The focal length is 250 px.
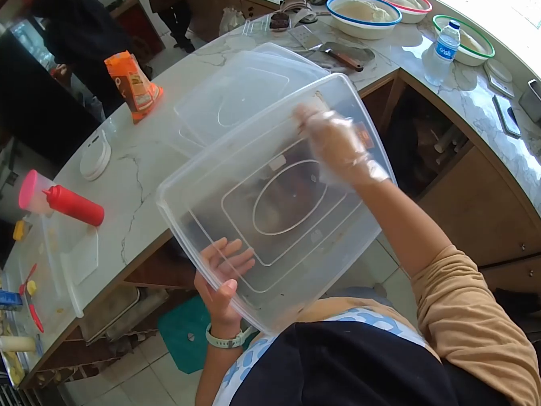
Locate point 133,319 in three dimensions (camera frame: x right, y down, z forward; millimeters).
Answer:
(-574, 466, 820)

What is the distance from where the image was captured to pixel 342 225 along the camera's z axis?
46.5cm

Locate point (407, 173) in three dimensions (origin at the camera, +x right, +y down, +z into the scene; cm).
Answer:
(58.4, -13.5, 93.5)

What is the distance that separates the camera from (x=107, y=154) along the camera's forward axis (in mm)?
668

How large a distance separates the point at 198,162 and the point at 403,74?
2.345 feet

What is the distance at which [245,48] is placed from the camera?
75.4 cm

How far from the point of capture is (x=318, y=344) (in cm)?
21.7

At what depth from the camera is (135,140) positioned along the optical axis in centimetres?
68.0

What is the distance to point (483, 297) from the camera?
0.18 m

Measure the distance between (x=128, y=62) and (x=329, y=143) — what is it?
61.8 cm

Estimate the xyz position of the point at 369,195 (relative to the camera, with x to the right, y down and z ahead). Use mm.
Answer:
(141, -12, 332)

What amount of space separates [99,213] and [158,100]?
40.6 centimetres

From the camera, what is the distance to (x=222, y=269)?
1.208 ft

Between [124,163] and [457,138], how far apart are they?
121.8 cm

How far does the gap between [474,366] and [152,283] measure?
835 millimetres

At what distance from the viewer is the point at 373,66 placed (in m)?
0.62

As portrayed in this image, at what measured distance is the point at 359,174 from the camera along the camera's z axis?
33.5cm
